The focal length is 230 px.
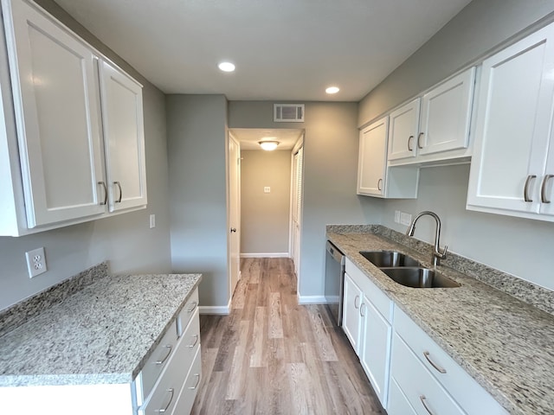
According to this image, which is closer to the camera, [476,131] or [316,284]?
[476,131]

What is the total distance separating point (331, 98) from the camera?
8.75ft

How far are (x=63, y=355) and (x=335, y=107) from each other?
2966mm

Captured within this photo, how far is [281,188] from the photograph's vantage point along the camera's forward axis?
4.74m

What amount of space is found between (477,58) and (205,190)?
2.42m

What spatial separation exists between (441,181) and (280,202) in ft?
10.3

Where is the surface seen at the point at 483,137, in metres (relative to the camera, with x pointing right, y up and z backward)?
(1.03, 0.35, -1.16)

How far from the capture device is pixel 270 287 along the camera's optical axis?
3.54m

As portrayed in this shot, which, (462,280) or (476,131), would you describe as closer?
(476,131)

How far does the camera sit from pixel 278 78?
213 centimetres

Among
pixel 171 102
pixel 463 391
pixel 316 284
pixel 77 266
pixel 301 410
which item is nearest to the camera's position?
pixel 463 391

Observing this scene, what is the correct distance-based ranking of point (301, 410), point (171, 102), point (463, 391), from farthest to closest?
point (171, 102), point (301, 410), point (463, 391)

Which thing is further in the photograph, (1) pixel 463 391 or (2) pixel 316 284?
(2) pixel 316 284

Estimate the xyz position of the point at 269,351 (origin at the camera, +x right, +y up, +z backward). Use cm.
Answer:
(-7, -135, -219)

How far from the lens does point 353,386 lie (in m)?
1.84

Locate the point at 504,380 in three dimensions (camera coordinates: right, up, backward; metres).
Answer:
(0.73, -0.56, -0.75)

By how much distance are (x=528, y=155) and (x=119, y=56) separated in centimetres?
256

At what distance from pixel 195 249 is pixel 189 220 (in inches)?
13.4

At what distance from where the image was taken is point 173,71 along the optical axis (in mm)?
2008

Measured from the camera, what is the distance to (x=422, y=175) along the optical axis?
213 centimetres

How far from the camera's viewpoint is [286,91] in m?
2.43

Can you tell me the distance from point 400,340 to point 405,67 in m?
1.92

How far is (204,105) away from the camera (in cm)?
256
